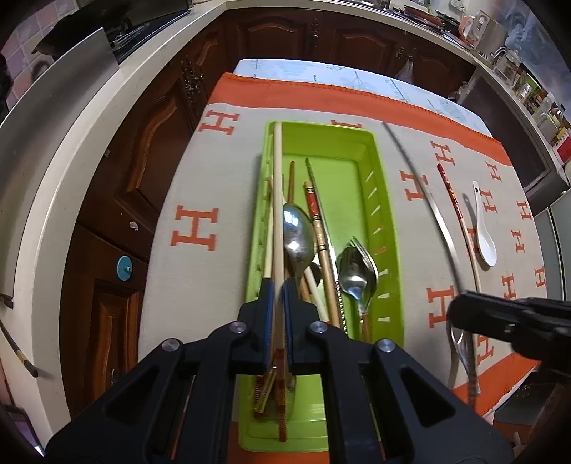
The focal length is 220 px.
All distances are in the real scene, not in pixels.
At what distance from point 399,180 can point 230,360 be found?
0.266 metres

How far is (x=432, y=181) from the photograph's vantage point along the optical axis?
9.73 inches

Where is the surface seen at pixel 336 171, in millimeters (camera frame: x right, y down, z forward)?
(64, -60, 241)

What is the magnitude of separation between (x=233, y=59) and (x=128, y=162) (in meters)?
0.708

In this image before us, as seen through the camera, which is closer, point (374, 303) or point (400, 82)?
point (374, 303)

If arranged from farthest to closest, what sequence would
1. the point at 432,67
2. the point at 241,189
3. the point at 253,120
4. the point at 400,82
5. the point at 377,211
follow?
1. the point at 432,67
2. the point at 400,82
3. the point at 253,120
4. the point at 241,189
5. the point at 377,211

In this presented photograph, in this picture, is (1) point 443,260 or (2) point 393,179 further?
(2) point 393,179

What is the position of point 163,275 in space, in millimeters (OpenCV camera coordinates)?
(-111, 49, 185)

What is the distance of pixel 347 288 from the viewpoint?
18.1 cm

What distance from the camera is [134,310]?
275mm

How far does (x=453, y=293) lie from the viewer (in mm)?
186

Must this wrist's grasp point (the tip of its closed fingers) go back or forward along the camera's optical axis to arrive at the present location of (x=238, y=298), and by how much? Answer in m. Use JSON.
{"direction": "forward", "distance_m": 0.053}

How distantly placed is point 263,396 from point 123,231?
27.7cm

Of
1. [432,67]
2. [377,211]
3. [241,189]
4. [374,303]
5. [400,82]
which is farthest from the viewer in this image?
[432,67]

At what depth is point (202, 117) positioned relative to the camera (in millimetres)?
264

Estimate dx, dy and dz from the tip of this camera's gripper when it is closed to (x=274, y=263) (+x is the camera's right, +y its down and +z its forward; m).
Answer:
(-0.003, -0.012, -0.003)

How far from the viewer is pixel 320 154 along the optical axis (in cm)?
24.4

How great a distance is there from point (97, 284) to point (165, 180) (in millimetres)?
246

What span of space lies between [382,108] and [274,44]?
619 millimetres

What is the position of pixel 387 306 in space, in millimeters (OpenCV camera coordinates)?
(89, 68, 157)

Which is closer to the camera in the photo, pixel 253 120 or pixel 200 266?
pixel 200 266

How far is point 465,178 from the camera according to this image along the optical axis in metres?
0.257

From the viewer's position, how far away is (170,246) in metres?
0.196

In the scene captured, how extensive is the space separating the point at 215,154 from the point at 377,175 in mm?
182

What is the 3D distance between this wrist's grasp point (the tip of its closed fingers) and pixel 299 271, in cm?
4.9

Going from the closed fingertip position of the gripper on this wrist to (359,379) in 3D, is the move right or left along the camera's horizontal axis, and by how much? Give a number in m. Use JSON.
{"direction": "right", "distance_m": 0.024}

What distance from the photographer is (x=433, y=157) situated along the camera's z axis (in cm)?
26.6
